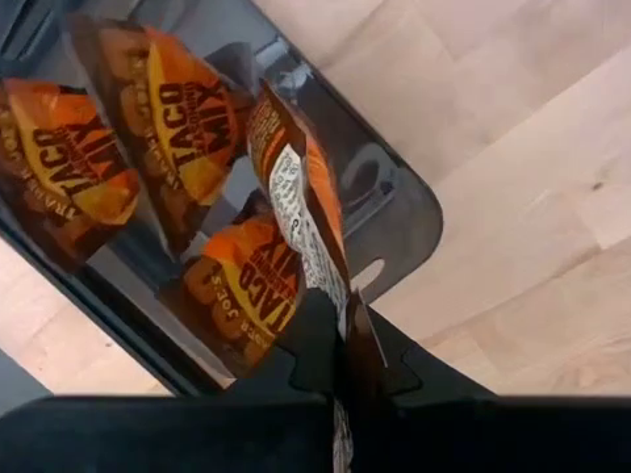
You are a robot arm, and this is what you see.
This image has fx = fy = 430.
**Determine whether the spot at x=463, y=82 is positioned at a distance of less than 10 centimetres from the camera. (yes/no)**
No.

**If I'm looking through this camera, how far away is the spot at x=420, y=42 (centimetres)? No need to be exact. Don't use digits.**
Twenty-two centimetres.

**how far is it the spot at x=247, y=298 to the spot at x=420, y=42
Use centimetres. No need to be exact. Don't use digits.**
Sixteen centimetres.

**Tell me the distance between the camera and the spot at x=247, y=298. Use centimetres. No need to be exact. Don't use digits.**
Sixteen centimetres.

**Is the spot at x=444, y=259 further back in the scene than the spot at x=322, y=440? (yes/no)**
Yes.

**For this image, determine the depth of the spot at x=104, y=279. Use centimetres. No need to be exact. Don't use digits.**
Twenty-nine centimetres.

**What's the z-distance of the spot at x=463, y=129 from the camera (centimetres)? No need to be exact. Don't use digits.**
Twenty-four centimetres.

